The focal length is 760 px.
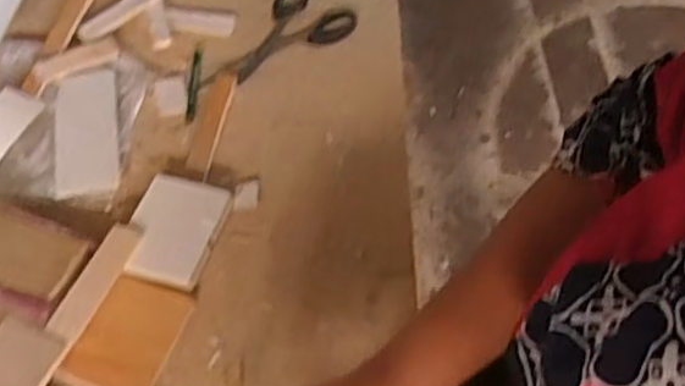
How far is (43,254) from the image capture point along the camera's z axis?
1.822 ft

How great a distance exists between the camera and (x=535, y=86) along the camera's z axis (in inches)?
63.83

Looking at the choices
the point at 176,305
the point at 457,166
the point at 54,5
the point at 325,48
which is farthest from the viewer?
the point at 457,166

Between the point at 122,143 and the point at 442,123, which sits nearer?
the point at 122,143

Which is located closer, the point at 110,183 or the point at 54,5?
the point at 110,183

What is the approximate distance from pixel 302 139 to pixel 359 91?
0.225 ft

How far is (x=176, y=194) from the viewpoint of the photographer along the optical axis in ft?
1.904

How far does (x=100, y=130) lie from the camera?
64.1 centimetres

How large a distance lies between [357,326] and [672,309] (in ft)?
1.005

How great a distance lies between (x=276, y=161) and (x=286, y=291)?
12.0cm

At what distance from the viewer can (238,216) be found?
0.586 metres

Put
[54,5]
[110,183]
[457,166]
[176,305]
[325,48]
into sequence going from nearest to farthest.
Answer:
1. [176,305]
2. [110,183]
3. [325,48]
4. [54,5]
5. [457,166]

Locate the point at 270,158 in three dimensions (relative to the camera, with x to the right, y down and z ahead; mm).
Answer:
(-58, -28, 616)

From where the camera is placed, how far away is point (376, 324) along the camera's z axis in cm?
53.4

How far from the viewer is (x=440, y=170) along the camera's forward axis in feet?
5.231

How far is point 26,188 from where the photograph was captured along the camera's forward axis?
60.8 cm

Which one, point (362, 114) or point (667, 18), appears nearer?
point (362, 114)

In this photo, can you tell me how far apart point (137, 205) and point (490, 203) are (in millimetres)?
996

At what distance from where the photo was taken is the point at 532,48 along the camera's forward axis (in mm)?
1684

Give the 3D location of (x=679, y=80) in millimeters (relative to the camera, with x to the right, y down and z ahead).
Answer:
(163, -55, 366)

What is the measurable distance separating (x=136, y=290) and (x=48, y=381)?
0.275ft

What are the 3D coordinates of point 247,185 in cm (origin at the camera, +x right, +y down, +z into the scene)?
(-7.4, -0.6, 59.4)

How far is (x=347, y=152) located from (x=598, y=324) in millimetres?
351
